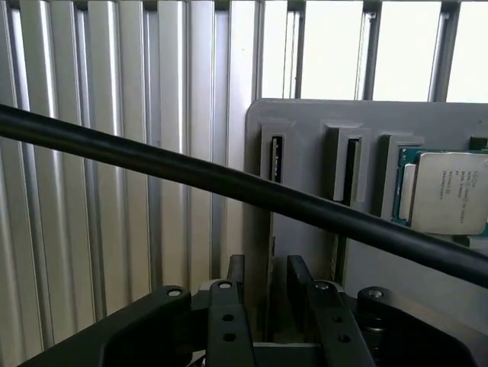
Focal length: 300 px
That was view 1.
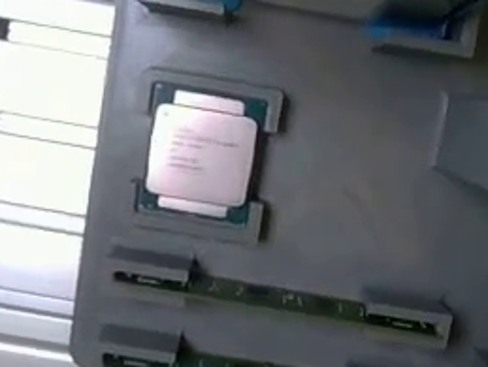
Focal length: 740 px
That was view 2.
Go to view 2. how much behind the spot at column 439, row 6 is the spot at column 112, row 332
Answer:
Around 7 centimetres deeper.
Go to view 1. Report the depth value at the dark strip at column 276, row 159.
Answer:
Somewhere near 15 centimetres.
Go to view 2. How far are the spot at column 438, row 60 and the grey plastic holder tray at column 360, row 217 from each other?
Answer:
Close to 7 centimetres.
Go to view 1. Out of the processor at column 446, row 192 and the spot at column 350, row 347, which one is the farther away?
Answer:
The processor at column 446, row 192 is the more distant one.
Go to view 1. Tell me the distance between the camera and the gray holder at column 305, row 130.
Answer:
The camera is 16 centimetres from the gray holder at column 305, row 130.
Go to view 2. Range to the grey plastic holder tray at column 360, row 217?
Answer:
I'd estimate 32 centimetres.
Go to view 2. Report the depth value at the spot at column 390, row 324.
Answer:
The camera is 31 centimetres from the spot at column 390, row 324.
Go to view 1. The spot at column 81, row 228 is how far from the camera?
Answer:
19 centimetres.
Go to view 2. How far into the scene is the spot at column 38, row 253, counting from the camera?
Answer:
About 33 centimetres.
